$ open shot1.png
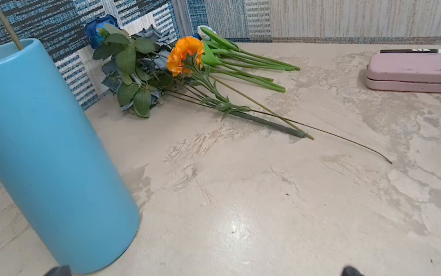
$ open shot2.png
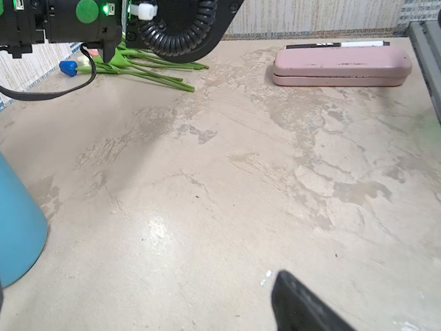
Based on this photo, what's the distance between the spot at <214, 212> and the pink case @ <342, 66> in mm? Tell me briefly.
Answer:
Best guess: 292 mm.
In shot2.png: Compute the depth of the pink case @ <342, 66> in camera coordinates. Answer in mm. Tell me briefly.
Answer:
I'd estimate 465 mm.
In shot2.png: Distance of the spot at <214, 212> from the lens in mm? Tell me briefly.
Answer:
Its depth is about 324 mm.
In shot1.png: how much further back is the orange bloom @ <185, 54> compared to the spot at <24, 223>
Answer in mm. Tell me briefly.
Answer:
The orange bloom @ <185, 54> is farther by 113 mm.
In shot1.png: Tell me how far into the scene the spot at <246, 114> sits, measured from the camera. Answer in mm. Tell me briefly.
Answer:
About 453 mm from the camera.
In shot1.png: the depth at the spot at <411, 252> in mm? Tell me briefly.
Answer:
About 260 mm.
